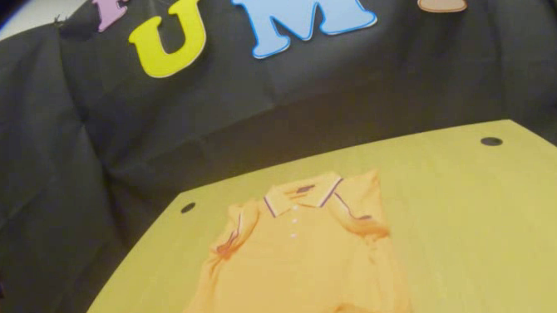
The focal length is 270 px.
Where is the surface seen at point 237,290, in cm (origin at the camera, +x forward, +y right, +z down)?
(33.4, -6.8, 21.3)

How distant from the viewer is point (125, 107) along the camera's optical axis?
83.5 centimetres

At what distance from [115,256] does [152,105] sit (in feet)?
2.24

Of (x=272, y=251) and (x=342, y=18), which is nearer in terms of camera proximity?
(x=272, y=251)

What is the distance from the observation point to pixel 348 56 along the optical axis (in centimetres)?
61.7

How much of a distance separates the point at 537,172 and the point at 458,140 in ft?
0.76

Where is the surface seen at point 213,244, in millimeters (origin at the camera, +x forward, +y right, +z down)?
(460, -127, 178)

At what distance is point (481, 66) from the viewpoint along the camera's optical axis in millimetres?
518

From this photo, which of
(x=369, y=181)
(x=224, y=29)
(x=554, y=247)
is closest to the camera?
(x=554, y=247)

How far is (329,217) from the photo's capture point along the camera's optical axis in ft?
1.39

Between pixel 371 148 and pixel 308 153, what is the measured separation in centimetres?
17.4

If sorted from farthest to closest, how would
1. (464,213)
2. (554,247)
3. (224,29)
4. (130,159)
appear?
1. (130,159)
2. (224,29)
3. (464,213)
4. (554,247)

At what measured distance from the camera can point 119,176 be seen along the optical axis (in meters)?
0.95

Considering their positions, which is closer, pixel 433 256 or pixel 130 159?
pixel 433 256

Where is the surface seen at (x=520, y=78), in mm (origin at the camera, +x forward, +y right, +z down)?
(470, 619, -304)

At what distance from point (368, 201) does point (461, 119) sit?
436 millimetres

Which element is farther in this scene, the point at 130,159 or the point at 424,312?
the point at 130,159

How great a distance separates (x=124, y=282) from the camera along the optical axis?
0.47 metres

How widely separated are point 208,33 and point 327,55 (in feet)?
1.18

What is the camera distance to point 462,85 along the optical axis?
556 mm

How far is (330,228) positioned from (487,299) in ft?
0.86

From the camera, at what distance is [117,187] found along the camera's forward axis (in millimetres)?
956

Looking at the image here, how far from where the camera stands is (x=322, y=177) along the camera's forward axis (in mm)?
564
